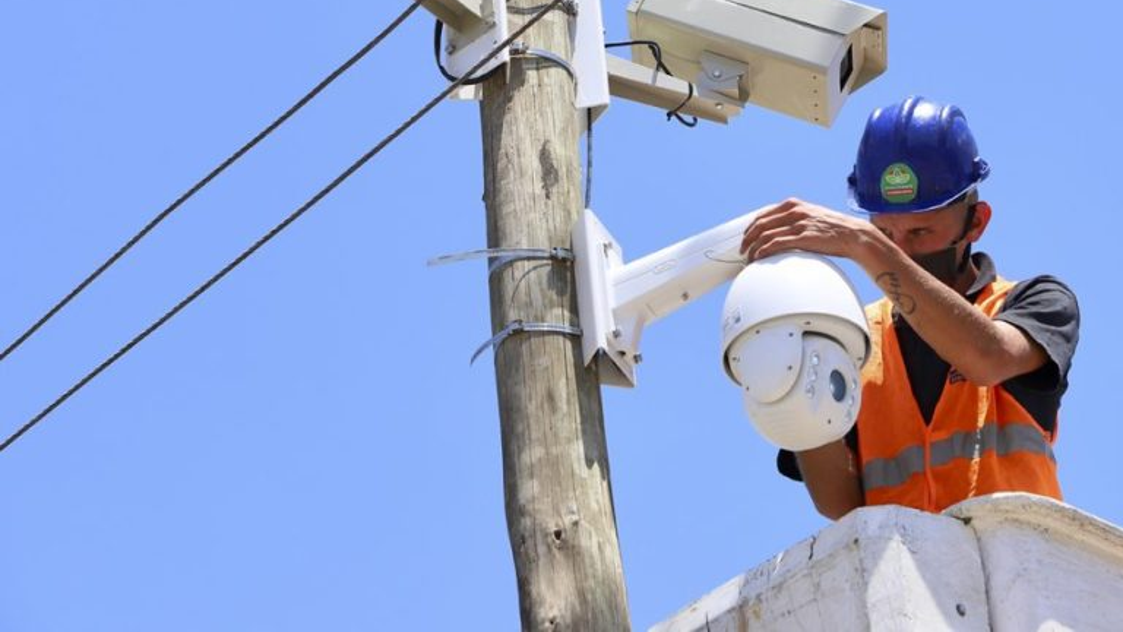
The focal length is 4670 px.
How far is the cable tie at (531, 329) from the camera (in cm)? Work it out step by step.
Opposite edges: (468, 360), (581, 331)
Actual size ≈ 27.6 cm
Apparent size = √((581 − 468)² + (360 − 331)²) = 117 px
Distance = focal length × actual size ÷ apparent size = 4670 × 27.6 ÷ 117 = 1101.6 cm
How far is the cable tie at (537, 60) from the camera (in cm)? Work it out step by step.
Opposite edges: (508, 50), (577, 74)
Actual size ≈ 18.6 cm
Apparent size = √((577 − 508)² + (74 − 50)²) = 73 px
Distance = focal length × actual size ÷ apparent size = 4670 × 18.6 ÷ 73 = 1189.9 cm
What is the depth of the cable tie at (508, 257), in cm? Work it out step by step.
Opposite edges: (431, 258), (573, 254)
Actual size ≈ 34.4 cm
Apparent size = √((573 − 431)² + (258 − 254)²) = 142 px
Distance = focal length × actual size ÷ apparent size = 4670 × 34.4 ÷ 142 = 1131.3 cm
